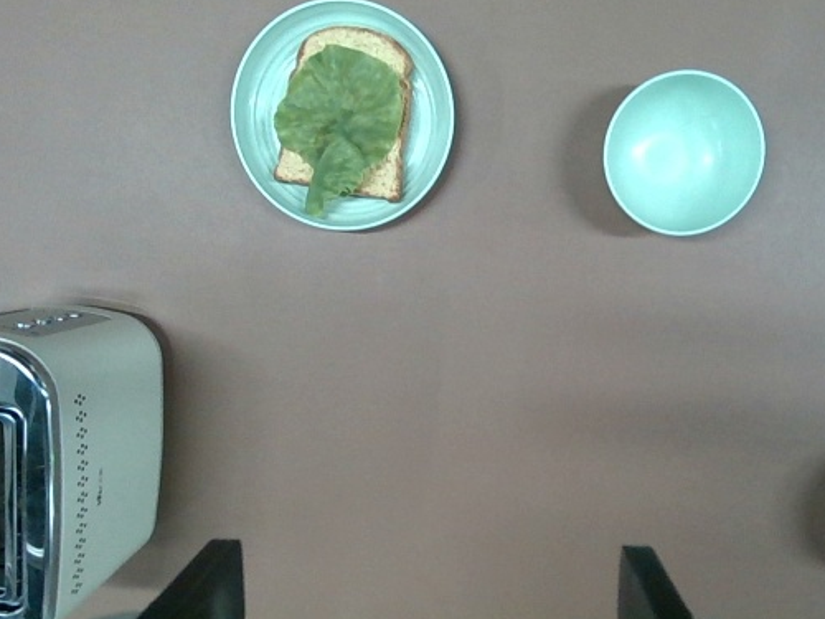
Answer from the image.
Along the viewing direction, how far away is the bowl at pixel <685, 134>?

It's 57.2 cm away.

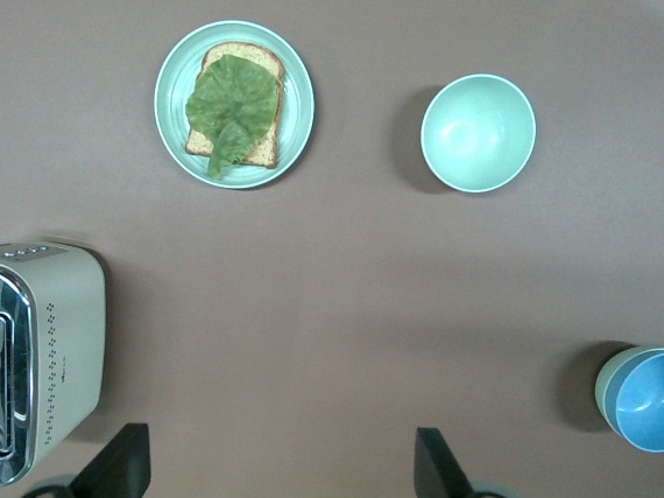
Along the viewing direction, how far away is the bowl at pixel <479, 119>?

It's 56.6 cm away.

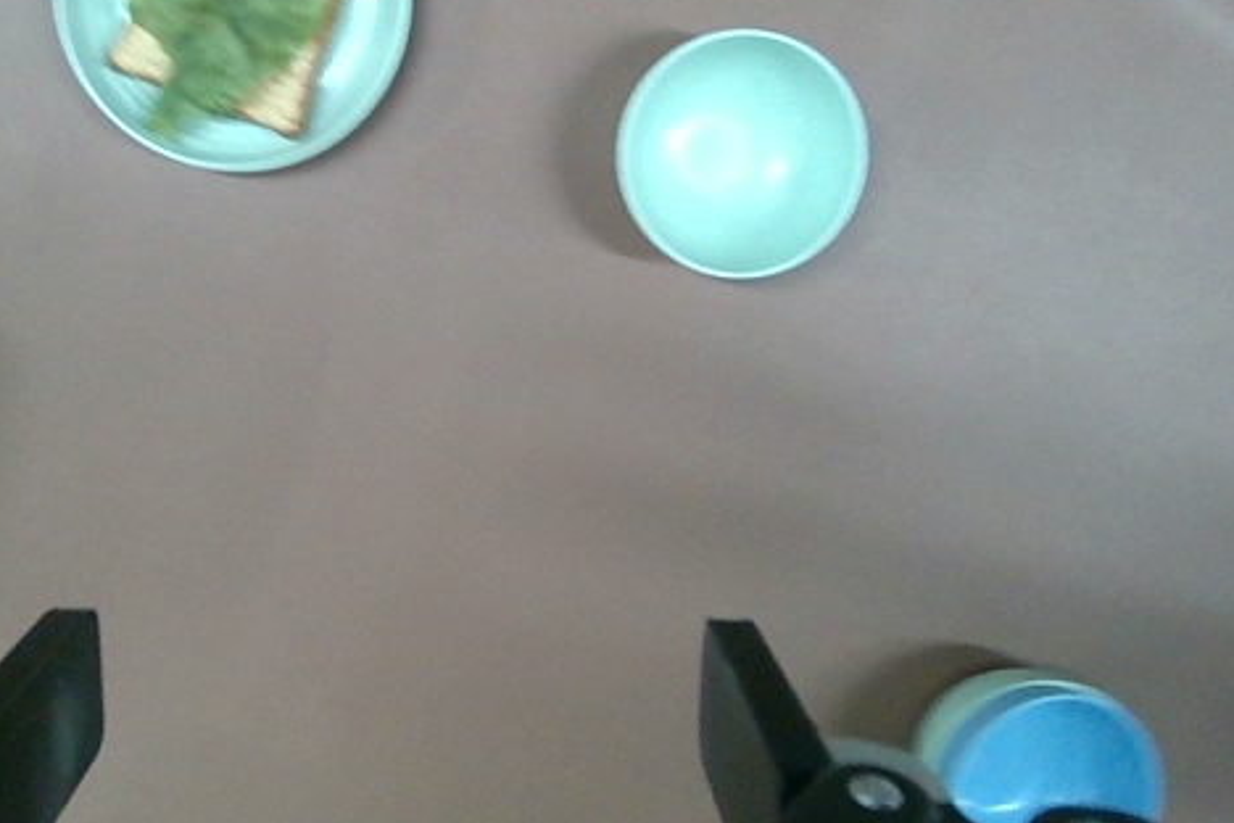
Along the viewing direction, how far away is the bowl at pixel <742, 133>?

It's 59.9 cm away.

